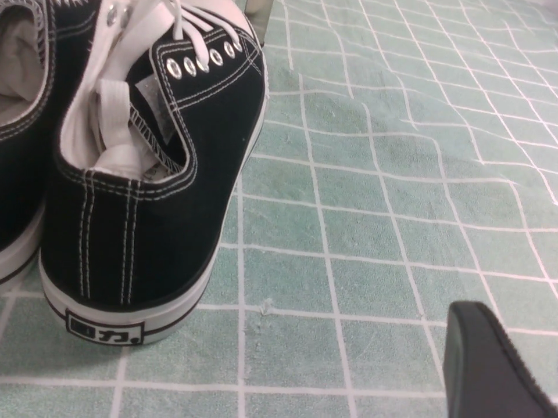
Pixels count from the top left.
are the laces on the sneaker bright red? no, the laces are white.
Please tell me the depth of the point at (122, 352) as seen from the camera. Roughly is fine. About 222 millimeters
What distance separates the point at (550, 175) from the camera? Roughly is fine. About 400 millimeters
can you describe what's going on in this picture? a pair of dark canvas sneakers sits on the left, on a wrinkled green cloth with a pale grid pattern. a dark rounded tip, probably part of the gripper, pokes in at the bottom right.
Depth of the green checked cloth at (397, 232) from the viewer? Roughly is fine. About 314 millimeters
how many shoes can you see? there are two shoes, though one is only partly in view.
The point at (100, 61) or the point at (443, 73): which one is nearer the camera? The point at (100, 61)
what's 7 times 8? 7 times 8 is 56.
